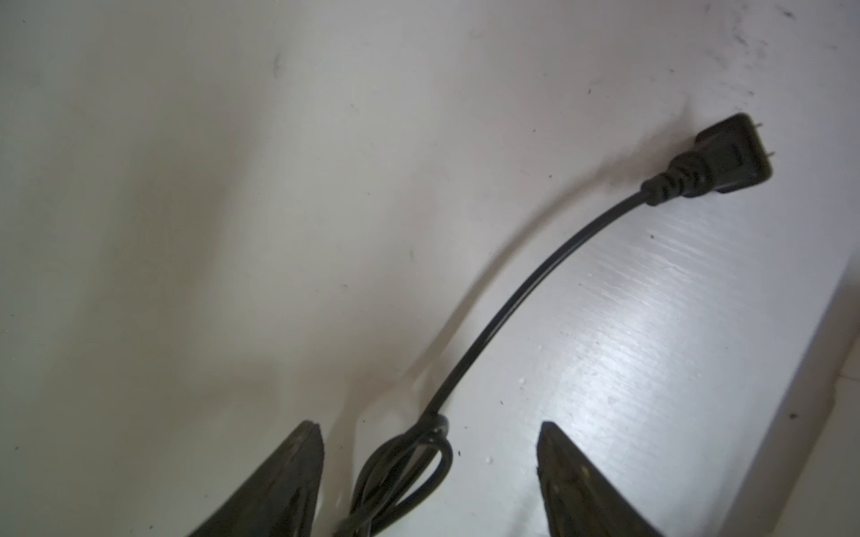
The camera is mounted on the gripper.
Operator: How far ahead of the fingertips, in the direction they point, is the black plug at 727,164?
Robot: 61 millimetres.
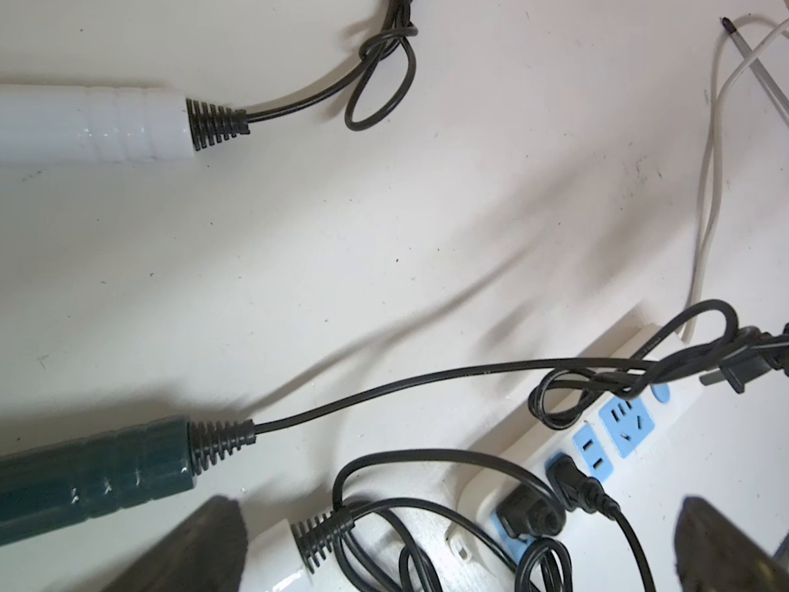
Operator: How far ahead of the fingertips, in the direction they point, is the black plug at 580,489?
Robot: 101 millimetres.
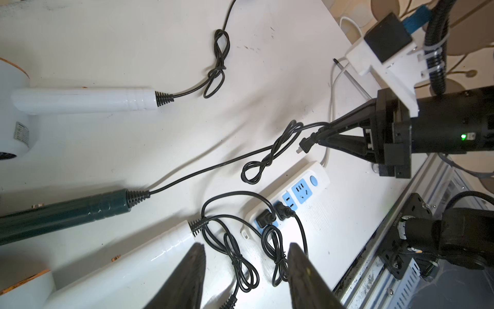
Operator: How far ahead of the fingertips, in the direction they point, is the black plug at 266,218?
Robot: 132 millimetres.
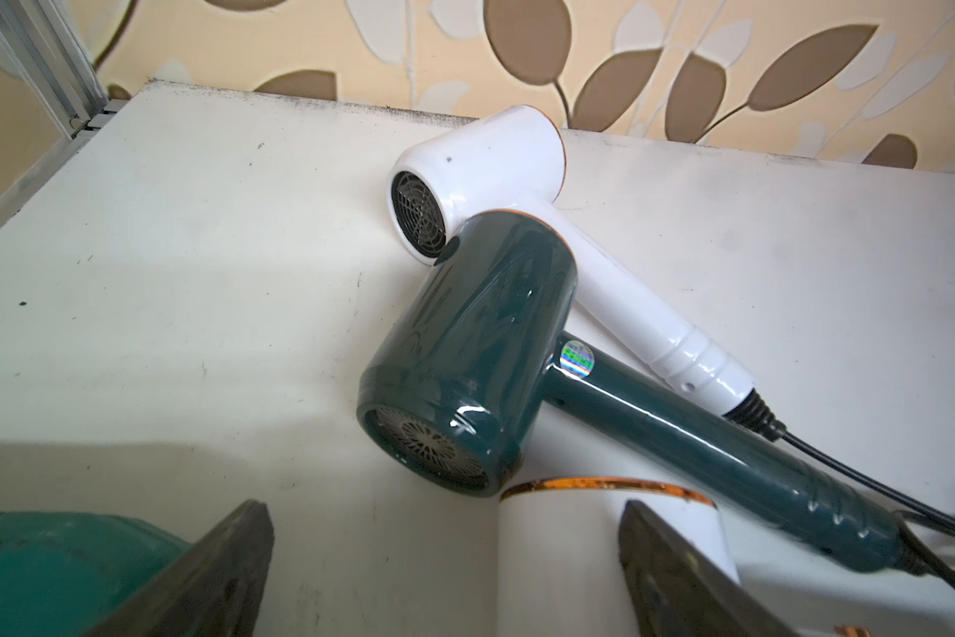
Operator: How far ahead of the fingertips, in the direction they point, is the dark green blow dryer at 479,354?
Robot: 41 millimetres.
